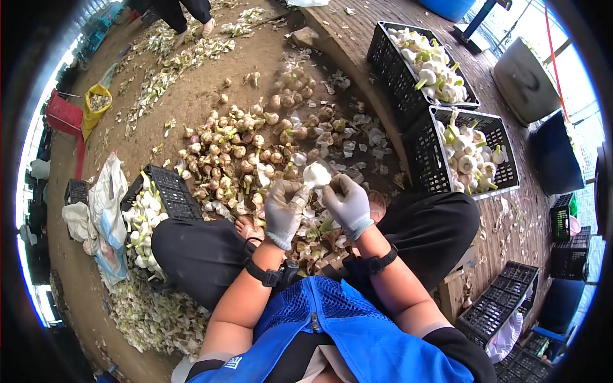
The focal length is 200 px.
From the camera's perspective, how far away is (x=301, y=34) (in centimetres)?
81.7

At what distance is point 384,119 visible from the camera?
724 millimetres

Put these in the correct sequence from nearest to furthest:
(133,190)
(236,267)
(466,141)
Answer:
(236,267)
(466,141)
(133,190)

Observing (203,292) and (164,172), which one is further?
(164,172)

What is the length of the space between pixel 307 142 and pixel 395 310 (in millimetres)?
667

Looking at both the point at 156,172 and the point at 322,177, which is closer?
the point at 322,177

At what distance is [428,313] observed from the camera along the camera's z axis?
0.257 metres

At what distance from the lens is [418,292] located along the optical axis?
300 millimetres

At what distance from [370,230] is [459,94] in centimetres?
53.2

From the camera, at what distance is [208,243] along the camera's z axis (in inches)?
14.33

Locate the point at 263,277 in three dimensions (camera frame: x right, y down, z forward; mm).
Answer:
(-90, 155, 329)

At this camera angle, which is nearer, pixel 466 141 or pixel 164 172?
pixel 466 141

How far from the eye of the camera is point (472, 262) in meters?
0.599

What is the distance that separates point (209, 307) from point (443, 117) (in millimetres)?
838

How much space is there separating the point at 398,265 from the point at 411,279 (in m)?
0.040

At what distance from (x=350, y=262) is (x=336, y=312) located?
143 millimetres

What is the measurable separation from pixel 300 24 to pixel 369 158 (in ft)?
3.268

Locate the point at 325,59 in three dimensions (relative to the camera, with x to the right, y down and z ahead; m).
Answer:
(0.067, -0.695, 0.850)

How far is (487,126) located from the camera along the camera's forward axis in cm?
54.6

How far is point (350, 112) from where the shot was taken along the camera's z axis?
2.676ft

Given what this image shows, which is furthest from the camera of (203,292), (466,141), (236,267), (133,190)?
(133,190)

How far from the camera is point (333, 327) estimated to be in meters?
0.206

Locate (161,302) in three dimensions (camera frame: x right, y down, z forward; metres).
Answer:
(-0.636, 0.463, 0.539)
